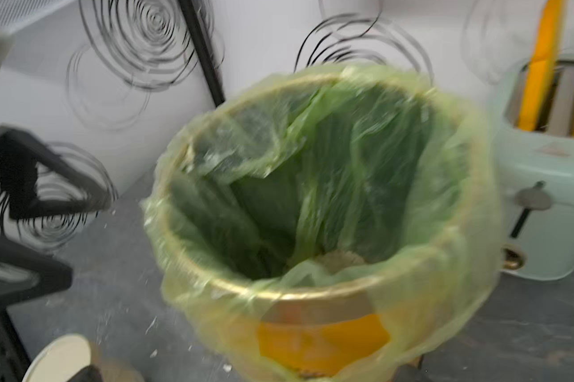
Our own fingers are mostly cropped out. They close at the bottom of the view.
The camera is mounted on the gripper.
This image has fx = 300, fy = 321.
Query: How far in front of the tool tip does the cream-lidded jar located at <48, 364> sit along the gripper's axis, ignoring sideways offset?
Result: 151 millimeters in the pointing direction.
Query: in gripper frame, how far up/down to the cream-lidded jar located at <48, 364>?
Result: You'd move 194 millimeters down.
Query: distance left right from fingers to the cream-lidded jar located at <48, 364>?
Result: It's 217 millimeters to the left.
